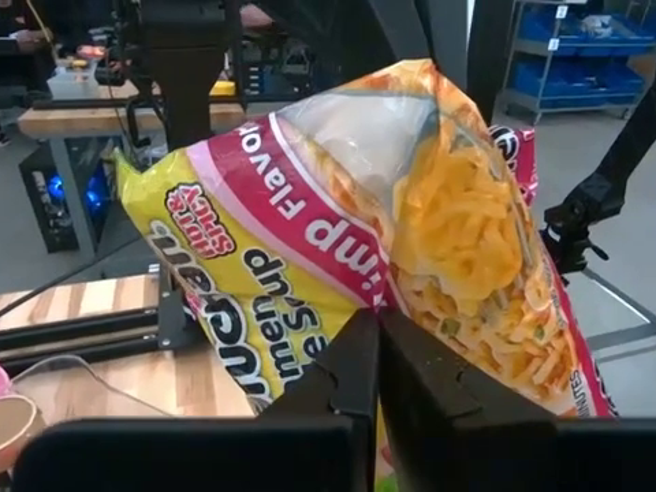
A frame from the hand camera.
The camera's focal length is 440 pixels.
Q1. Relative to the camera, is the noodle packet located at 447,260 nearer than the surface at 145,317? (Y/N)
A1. Y

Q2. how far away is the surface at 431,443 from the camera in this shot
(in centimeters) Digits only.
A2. 6.4

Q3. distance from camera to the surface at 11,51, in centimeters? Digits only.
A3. 355.1

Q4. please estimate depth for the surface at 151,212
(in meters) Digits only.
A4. 0.099

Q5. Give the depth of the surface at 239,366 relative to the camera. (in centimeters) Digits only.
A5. 10.7

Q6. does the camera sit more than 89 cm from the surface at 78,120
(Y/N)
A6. Y

